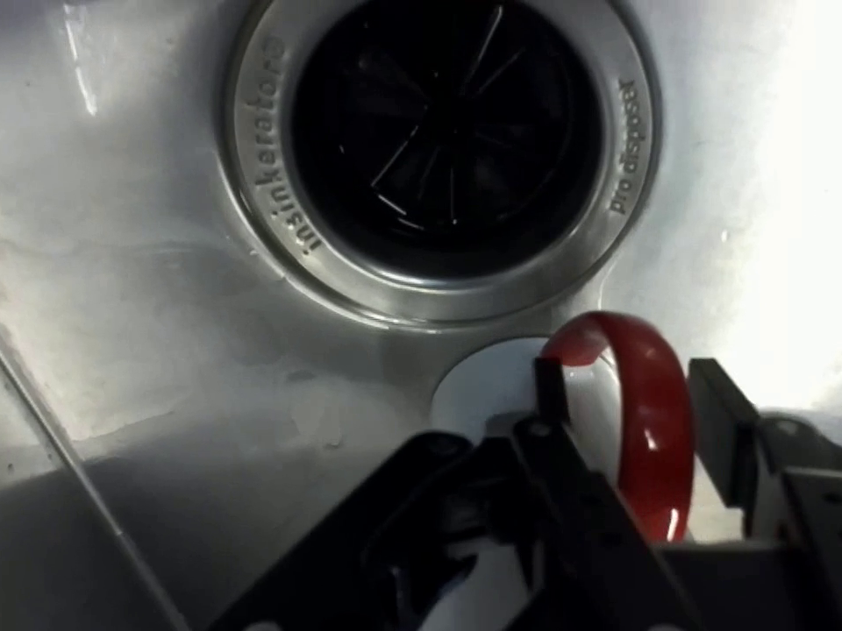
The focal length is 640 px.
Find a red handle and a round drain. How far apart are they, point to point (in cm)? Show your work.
Red handle: at (657, 414), depth ≈ 13.5 cm
Round drain: at (442, 125), depth ≈ 19.3 cm
Difference in the image plane ≈ 9.4 cm
Depth difference = 19.3 − 13.5 = 5.8 cm
Straight-line distance = √(difference in the image plane² + depth difference²) = √(9.4² + 5.8²) = 11.0 cm
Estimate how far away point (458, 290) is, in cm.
20.5
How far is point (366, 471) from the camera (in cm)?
25.5
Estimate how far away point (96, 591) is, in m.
0.249
